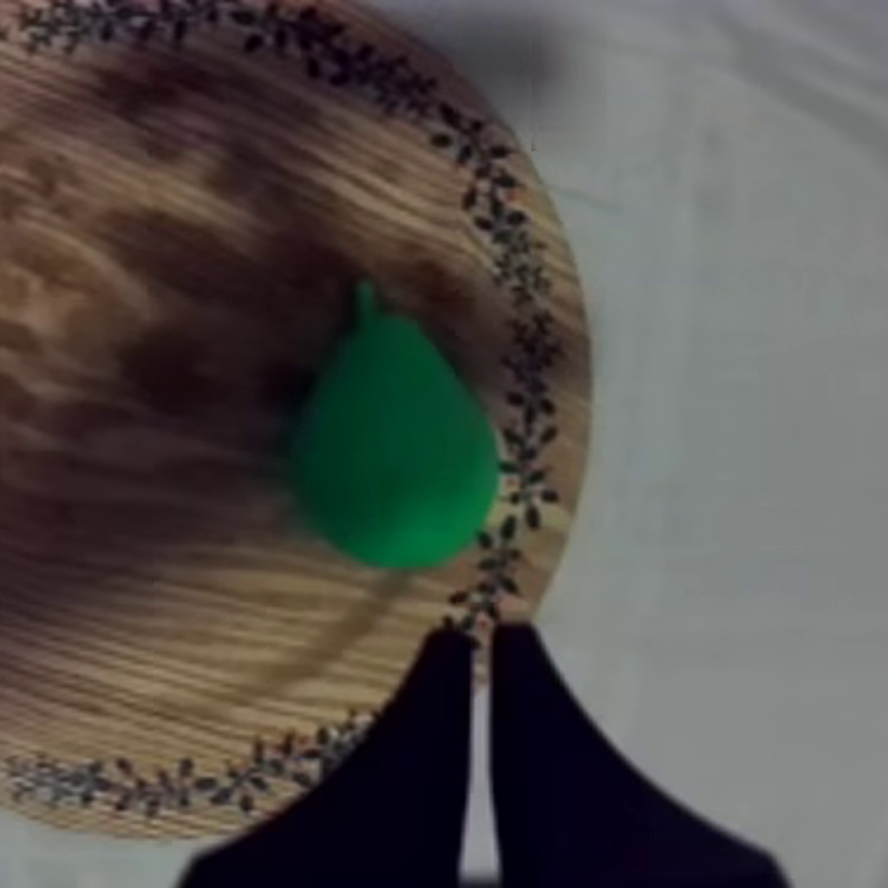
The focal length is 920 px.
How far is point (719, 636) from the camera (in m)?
0.377
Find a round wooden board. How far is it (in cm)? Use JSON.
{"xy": [83, 218], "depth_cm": 26.3}
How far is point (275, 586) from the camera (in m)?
0.303
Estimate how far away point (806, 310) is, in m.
0.368
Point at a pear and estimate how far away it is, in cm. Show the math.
Pixel: (390, 452)
Endpoints: (354, 555), (443, 354)
Apparent size = sqrt((443 - 354)^2 + (555 - 354)^2) = 220 px
Real size: about 6.6 cm
Depth = focal length * real size / apparent size = 920 * 6.6 / 220 = 27.6 cm
